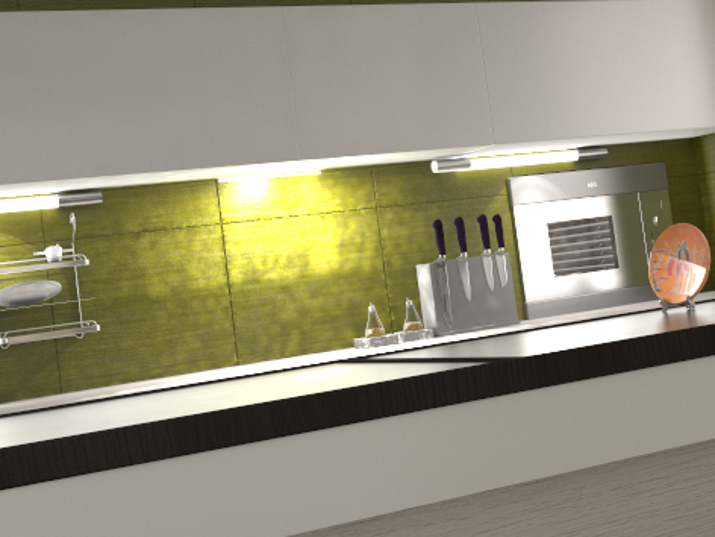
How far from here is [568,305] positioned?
175 inches

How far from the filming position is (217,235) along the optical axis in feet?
12.8

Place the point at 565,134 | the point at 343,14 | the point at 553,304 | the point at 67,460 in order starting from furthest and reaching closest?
the point at 553,304 → the point at 565,134 → the point at 343,14 → the point at 67,460

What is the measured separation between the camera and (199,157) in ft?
11.6

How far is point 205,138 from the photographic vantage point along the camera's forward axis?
11.7 feet

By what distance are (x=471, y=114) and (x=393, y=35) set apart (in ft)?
1.11

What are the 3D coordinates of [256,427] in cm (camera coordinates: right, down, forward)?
(-15, 23, 196)

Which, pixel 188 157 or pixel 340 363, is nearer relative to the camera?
pixel 340 363

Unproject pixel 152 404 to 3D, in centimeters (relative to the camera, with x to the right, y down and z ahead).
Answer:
(-35, 23, 228)

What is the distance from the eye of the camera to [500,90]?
158 inches

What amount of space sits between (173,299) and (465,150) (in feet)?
3.25

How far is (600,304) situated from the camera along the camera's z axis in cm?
452

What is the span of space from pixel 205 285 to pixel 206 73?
0.65 meters

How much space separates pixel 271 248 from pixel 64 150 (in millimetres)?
817

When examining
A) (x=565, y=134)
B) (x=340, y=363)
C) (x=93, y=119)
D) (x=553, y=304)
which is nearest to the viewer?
(x=340, y=363)

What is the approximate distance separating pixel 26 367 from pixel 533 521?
67.4 inches

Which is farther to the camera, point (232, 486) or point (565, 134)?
point (565, 134)

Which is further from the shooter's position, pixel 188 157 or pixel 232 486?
pixel 188 157

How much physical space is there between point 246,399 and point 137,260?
5.72 ft

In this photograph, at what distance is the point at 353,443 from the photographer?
6.69ft

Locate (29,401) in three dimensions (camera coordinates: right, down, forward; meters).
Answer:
(-0.85, 0.34, 3.53)

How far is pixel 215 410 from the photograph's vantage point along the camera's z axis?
6.57 feet

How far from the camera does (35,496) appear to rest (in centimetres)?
182
